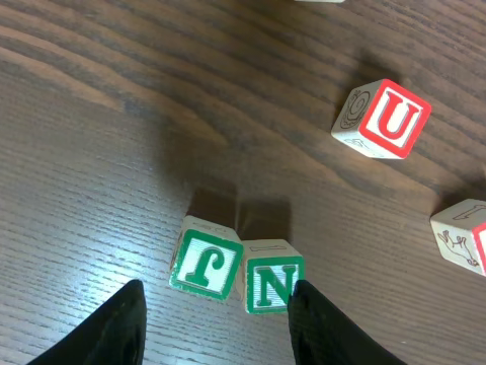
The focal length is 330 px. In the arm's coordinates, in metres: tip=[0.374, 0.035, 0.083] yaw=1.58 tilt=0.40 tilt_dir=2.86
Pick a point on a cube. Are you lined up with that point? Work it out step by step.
Cube: at (209, 249)
Going straight down, the gripper lands at: (196, 244)
Error right in the image ≈ 0.006 m
Error up in the image ≈ -0.002 m
Image right, in the arm's axes = (cos(yaw), sin(yaw)) = (cos(1.58), sin(1.58)) = (-0.009, 1.000)
Image up, in the arm's axes = (-sin(yaw), cos(yaw)) = (-1.000, -0.009)
Move = error right × image right + error up × image up = 0.006 × (-0.009, 1.000) + (-0.002) × (-1.000, -0.009) = (0.002, 0.006) m
Goal = tip + move = (0.374, 0.035) + (0.002, 0.006) = (0.376, 0.041) m
Distance to move = √(0.002² + 0.006²) = 0.006 m
Lined up (within 0.02 m)? 0.006 < 0.02, so yes
